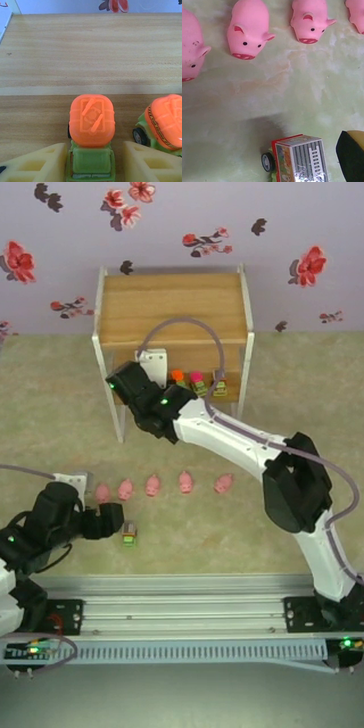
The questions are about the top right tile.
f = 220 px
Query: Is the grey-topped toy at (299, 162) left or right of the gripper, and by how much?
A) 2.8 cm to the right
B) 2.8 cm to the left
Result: A
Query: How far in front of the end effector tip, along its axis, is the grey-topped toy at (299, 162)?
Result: 1.8 cm
